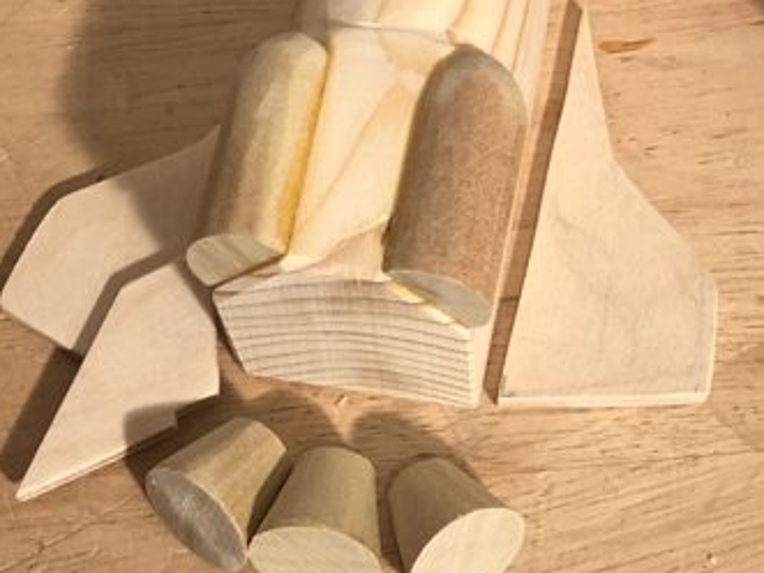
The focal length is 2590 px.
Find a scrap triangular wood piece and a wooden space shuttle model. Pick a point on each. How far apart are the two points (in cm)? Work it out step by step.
Scrap triangular wood piece: pixel (605, 278), depth ≈ 47.9 cm
Wooden space shuttle model: pixel (402, 84), depth ≈ 45.9 cm
Offset in the image plane ≈ 5.2 cm
Depth offset = 47.9 − 45.9 = 2.0 cm
Straight-line distance = √(offset in the image plane² + depth offset²) = √(5.2² + 2.0²) = 5.6 cm
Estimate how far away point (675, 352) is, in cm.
47.0
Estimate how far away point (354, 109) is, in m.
0.458
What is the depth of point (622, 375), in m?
0.468
